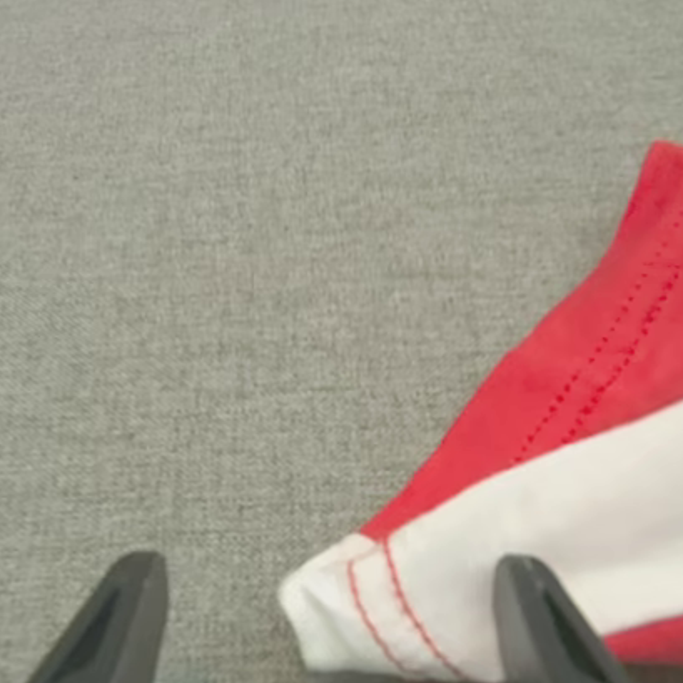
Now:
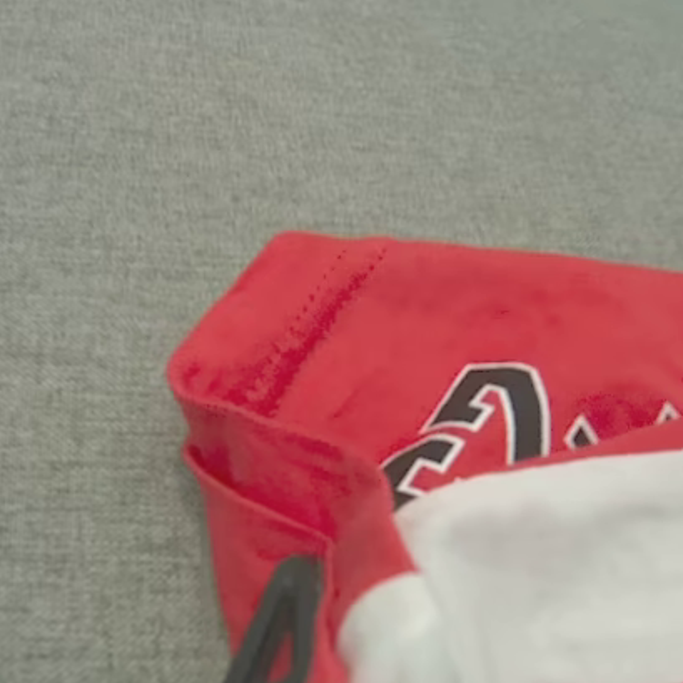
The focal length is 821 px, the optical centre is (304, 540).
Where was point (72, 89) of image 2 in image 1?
[396, 66]
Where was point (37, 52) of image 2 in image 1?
[357, 41]
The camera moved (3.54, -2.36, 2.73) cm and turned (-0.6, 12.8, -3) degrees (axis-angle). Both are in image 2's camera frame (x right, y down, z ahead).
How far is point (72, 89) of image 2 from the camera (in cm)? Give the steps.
Same point in image 1: (396, 66)
Lens distortion: too large to triangulate
Depth ~ 18.4 cm
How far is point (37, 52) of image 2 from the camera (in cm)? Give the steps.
Same point in image 1: (357, 41)
Lens distortion: too large to triangulate
Depth ~ 19.1 cm
